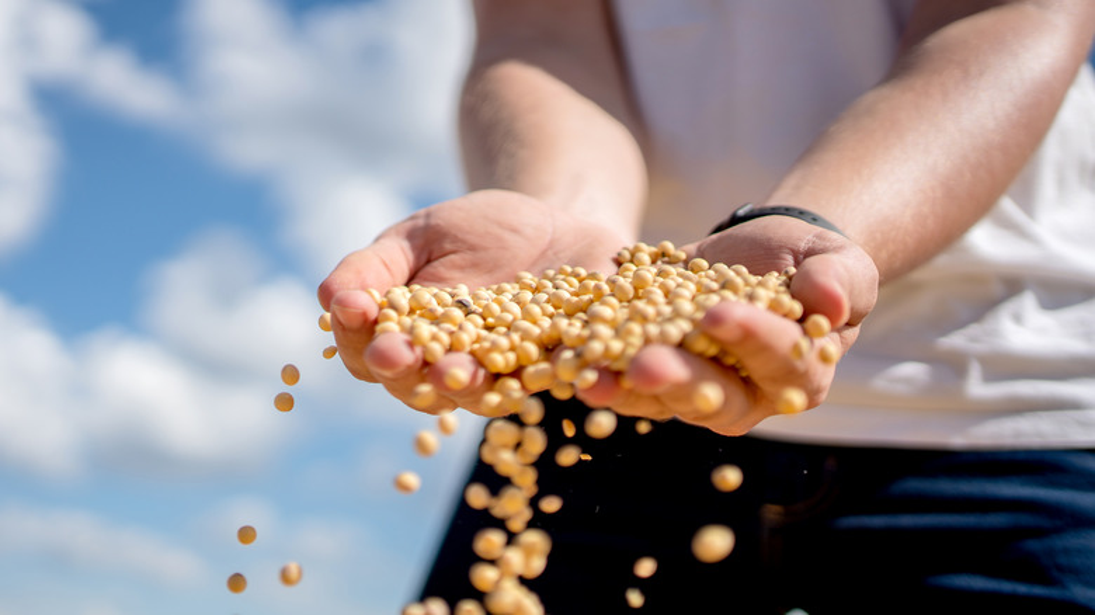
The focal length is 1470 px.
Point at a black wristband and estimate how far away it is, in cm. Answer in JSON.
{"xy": [774, 211], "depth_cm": 67.3}
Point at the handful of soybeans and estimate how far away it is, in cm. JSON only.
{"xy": [590, 326], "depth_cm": 62.0}
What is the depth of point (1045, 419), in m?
0.709
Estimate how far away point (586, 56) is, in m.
0.889
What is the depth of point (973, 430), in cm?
71.4
